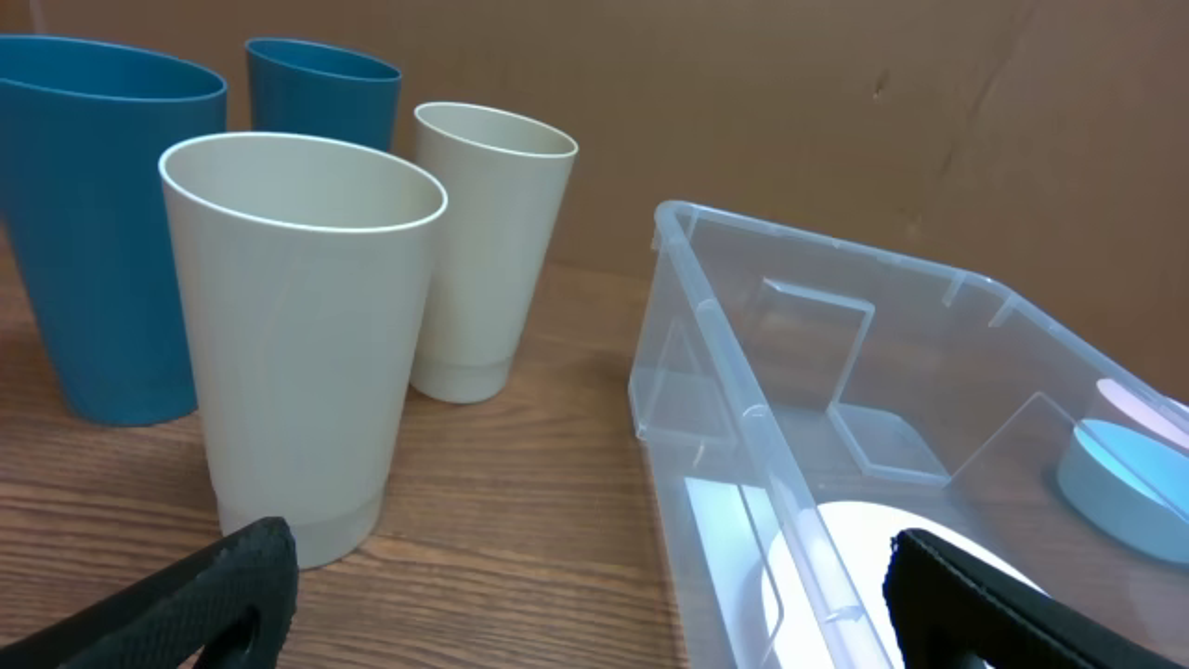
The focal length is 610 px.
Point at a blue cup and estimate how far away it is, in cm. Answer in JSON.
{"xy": [104, 103], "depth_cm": 22.1}
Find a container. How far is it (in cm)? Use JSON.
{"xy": [868, 400], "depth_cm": 49.2}
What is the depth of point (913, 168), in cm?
58.9
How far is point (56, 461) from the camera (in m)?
0.275
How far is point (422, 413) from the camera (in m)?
0.369
